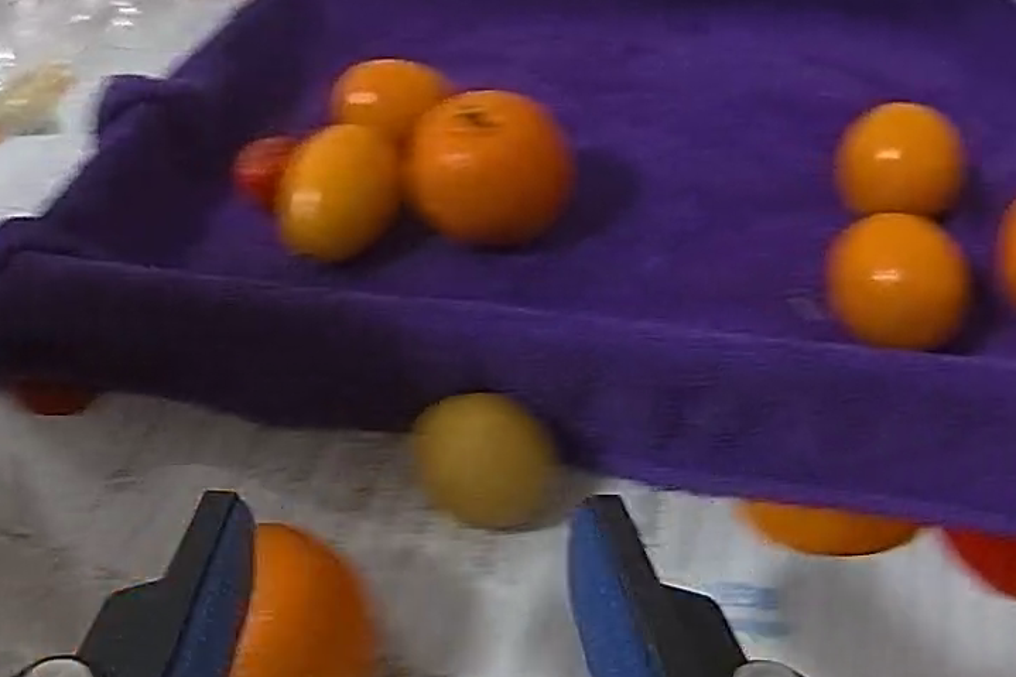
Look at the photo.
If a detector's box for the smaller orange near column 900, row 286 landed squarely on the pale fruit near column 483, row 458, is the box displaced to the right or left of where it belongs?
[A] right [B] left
[B]

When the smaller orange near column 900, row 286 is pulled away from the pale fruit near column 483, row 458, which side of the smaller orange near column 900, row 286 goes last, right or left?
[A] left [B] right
[A]

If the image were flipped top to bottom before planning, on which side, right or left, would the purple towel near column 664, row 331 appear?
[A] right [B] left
[A]

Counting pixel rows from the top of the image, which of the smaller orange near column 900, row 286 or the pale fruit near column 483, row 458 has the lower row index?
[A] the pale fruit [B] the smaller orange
[B]

